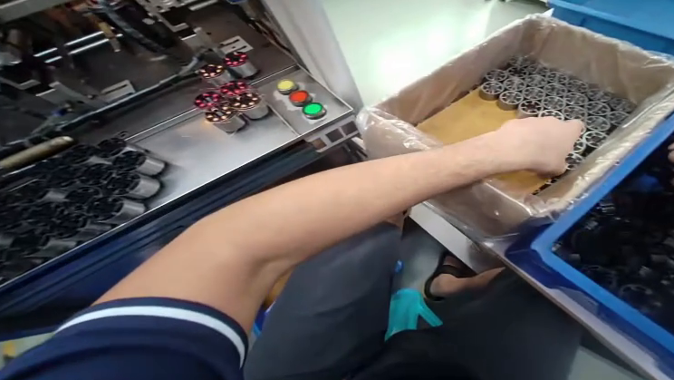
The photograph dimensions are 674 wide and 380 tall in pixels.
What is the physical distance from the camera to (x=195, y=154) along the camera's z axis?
0.464 m

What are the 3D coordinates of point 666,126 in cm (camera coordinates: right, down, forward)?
(36.8, -9.2, 23.4)

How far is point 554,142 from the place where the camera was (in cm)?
23.4

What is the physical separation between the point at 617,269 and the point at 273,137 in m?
0.493

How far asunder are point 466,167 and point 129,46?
585 mm

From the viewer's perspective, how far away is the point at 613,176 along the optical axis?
230 millimetres

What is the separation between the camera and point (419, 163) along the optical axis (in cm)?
22.3

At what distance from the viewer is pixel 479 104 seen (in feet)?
1.361

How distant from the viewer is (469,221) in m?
0.338

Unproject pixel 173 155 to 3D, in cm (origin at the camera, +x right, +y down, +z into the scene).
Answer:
(-22.8, -6.9, 47.1)

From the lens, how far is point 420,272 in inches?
43.48

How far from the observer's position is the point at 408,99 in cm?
35.0

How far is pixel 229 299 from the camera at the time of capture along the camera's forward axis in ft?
0.642

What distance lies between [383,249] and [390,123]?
23.8cm

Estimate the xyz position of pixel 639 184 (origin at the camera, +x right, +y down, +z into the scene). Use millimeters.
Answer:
(464, -7, 345)

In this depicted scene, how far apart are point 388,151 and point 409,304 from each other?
2.433ft
